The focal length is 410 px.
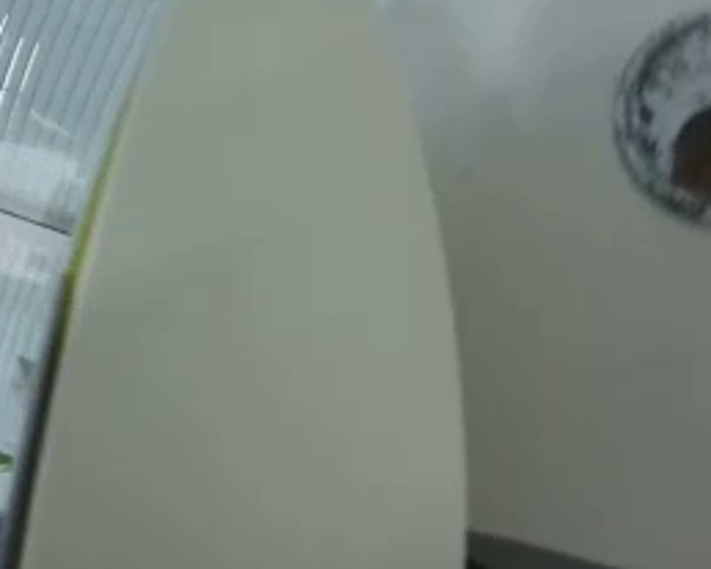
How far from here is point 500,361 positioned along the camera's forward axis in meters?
0.18

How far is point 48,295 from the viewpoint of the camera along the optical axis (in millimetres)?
531

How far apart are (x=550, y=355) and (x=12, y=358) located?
77.1 centimetres

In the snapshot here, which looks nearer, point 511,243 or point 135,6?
point 511,243

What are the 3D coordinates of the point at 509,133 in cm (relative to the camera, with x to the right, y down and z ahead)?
(7.4, -6.9, 19.8)

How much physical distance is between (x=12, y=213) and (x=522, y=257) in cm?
61.1

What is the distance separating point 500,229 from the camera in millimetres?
191

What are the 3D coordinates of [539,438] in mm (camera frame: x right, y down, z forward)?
(71, 55, 157)

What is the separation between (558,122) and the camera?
0.18m

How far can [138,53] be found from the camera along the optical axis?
1.419ft

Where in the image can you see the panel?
[245, 430]

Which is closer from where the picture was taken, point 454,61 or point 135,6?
point 454,61

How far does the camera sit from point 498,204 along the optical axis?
0.20 meters

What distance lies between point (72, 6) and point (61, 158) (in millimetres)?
200

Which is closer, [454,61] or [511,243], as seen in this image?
[511,243]

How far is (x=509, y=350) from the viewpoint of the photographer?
0.18m

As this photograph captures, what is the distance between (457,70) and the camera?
0.23 meters
